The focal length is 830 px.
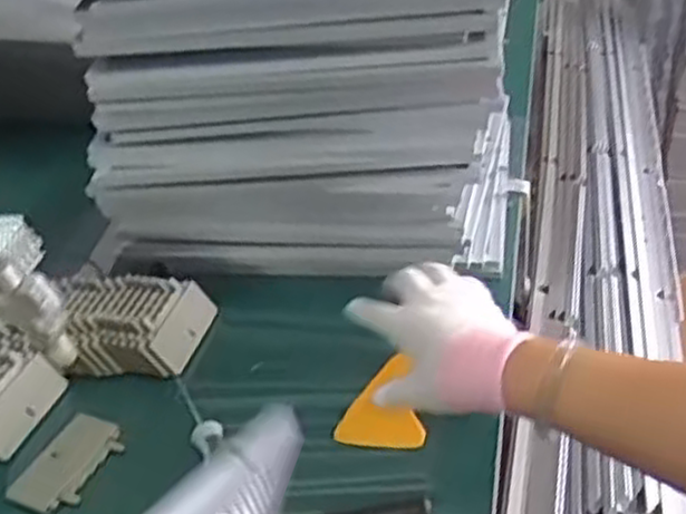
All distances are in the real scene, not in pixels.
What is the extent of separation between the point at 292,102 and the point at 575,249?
1.507 feet

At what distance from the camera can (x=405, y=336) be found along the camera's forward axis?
65.0 centimetres

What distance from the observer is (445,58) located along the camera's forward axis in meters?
0.659

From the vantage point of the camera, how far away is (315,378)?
2.961ft

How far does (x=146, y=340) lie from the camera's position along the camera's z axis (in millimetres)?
739

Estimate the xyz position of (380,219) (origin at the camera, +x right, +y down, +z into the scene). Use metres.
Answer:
(0.034, -0.034, 0.747)

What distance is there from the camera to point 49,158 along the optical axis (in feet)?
4.055

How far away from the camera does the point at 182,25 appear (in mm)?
672

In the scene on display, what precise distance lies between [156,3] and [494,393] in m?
0.393

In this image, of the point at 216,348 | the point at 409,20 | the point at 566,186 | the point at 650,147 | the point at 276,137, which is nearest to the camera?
the point at 409,20

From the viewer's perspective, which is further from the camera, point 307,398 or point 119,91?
point 307,398

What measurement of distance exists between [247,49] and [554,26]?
3.210ft

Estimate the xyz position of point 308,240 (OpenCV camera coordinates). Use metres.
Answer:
(-0.031, -0.016, 0.784)

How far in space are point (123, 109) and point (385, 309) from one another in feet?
0.903

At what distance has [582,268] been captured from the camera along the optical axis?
98.8 cm

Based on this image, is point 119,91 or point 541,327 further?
point 541,327

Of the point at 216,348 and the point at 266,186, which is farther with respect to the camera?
the point at 216,348

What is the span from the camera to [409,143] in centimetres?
70.3

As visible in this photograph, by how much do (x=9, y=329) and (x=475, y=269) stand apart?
41.4 centimetres

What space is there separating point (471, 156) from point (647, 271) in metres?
0.417

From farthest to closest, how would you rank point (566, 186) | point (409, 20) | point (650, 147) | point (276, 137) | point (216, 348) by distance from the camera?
point (650, 147), point (566, 186), point (216, 348), point (276, 137), point (409, 20)

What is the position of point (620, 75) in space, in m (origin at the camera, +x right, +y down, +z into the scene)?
(0.486, -0.319, 1.414)

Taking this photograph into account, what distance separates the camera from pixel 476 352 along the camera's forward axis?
599 millimetres
